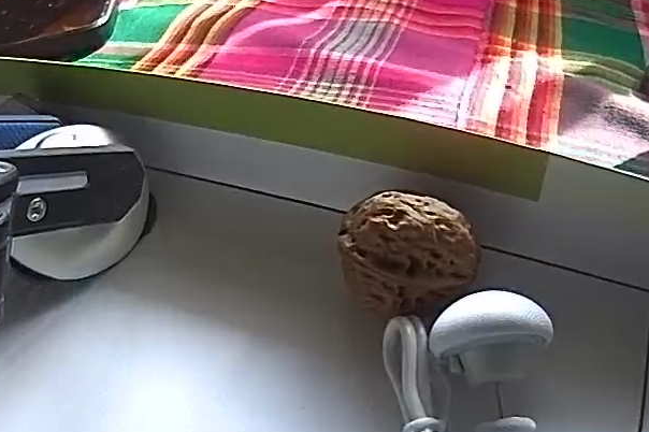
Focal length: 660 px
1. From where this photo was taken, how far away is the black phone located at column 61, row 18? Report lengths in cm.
23.4 cm
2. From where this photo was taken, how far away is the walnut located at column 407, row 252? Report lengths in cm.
13.8 cm
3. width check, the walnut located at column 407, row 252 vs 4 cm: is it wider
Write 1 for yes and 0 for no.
0
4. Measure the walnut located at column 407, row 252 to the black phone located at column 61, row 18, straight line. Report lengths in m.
0.207 m
